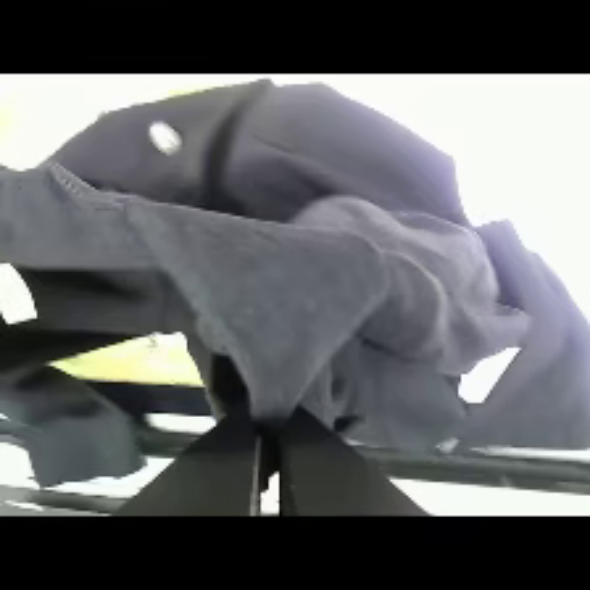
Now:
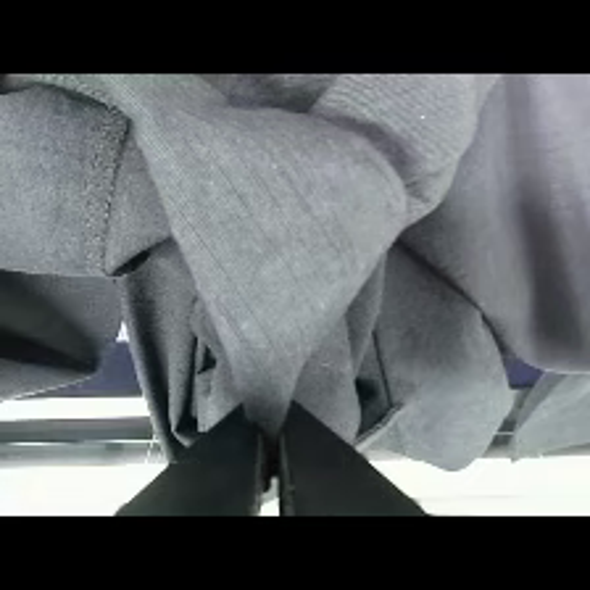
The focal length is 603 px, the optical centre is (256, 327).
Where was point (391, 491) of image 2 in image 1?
on the gripper
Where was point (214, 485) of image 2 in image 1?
on the gripper
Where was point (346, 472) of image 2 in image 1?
on the gripper
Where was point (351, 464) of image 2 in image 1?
on the gripper
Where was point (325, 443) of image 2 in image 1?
on the gripper
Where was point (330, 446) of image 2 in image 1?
on the gripper
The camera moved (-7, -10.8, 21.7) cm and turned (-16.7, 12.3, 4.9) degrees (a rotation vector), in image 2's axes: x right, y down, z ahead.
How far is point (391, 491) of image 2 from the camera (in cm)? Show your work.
Match in image 1: it moves with the camera, so can't triangulate
Estimated depth ~ 12.9 cm
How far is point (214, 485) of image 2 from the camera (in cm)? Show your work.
Match in image 1: it moves with the camera, so can't triangulate
Estimated depth ~ 12.9 cm
